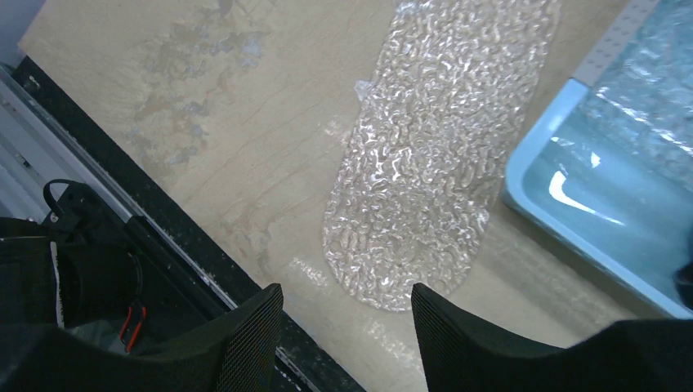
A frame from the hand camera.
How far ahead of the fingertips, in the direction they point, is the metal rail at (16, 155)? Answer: 219 mm
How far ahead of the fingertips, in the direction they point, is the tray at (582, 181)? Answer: 103 mm
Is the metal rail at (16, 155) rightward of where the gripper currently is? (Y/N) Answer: N
